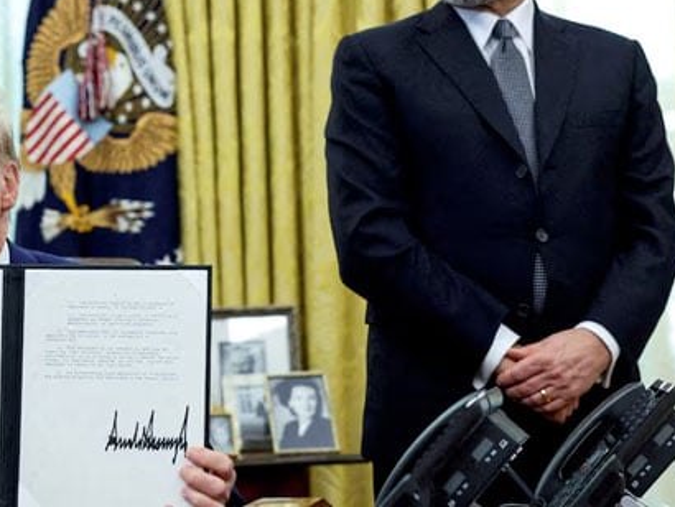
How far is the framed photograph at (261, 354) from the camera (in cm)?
465.2
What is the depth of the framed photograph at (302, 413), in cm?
436.3
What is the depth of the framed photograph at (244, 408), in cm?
440.2
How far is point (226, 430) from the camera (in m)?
4.32
